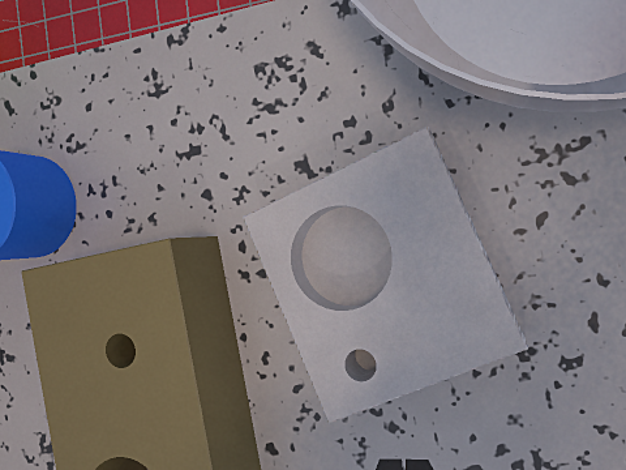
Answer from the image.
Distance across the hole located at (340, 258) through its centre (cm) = 4
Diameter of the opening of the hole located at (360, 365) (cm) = 1
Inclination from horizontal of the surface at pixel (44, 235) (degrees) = 90
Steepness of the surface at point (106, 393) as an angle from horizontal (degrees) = 0
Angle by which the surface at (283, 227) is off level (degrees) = 0
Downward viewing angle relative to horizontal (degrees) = 72
